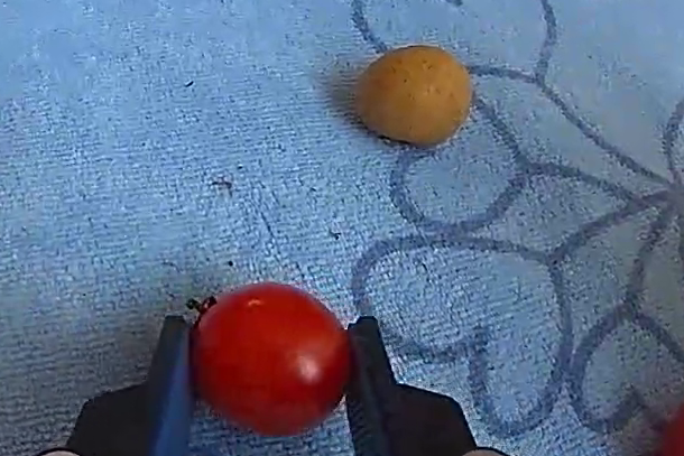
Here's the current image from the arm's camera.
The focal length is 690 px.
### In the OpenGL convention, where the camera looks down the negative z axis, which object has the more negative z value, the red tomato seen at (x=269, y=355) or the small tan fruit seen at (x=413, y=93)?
The small tan fruit

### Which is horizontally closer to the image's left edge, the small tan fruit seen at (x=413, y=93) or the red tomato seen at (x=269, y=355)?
The red tomato

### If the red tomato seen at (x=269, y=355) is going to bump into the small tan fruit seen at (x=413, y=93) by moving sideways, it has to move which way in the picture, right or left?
Right

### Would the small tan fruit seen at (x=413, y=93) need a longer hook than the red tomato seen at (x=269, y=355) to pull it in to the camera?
Yes

